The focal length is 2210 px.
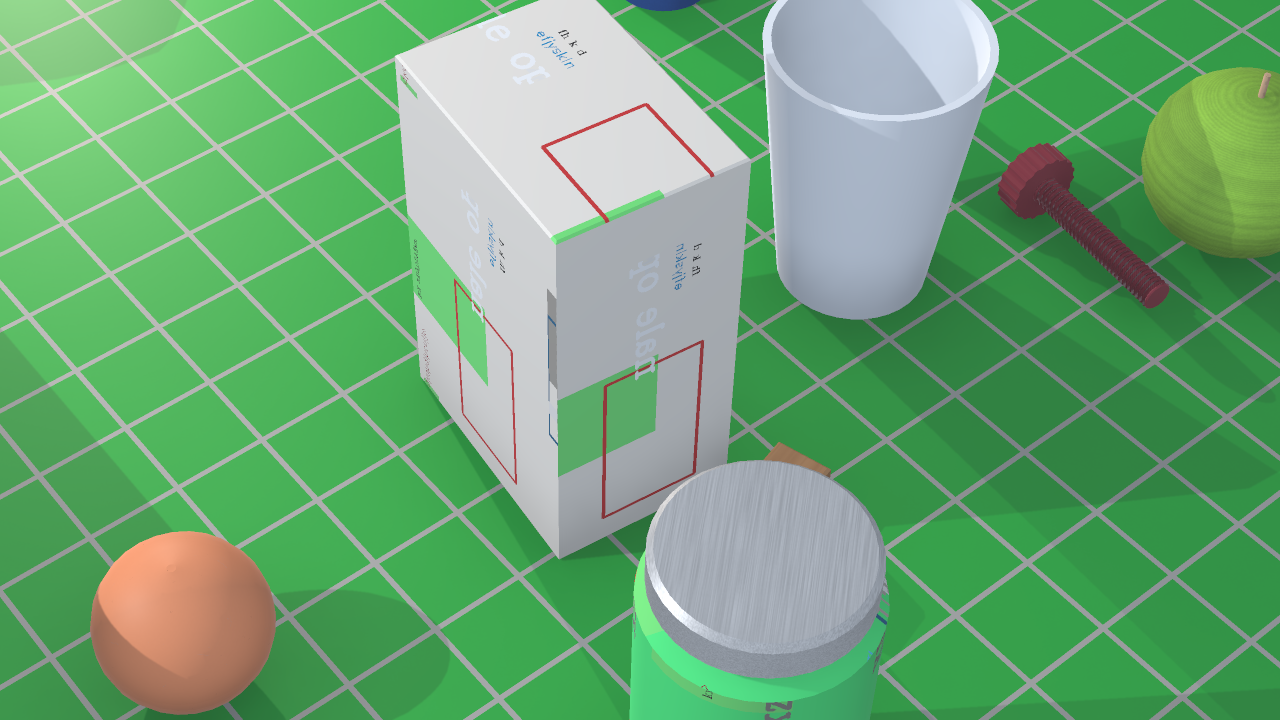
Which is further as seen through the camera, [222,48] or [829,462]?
[222,48]

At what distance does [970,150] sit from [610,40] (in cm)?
24.0

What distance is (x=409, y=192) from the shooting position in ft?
2.375

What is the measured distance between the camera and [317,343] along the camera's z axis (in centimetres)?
80.6

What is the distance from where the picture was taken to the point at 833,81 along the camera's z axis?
2.659ft

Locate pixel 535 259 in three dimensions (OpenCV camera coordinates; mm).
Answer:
(-31, -30, 649)

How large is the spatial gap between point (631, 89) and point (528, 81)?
1.25 inches

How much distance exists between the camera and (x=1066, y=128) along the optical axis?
0.893 m

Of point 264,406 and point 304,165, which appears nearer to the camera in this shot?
point 264,406

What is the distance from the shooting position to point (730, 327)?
70.8cm

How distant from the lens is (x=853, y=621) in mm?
564

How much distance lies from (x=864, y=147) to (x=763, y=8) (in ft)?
0.700

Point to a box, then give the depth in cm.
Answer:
(572,262), 64.0 cm

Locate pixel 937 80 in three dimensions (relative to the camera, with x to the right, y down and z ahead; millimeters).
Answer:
(108, -101, 798)

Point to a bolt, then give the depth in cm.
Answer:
(1049, 193), 84.1 cm

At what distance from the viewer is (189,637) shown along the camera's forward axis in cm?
66.2

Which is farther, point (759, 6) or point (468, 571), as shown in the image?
point (759, 6)

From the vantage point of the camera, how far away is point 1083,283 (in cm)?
83.5

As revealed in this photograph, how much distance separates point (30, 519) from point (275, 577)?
0.089 metres
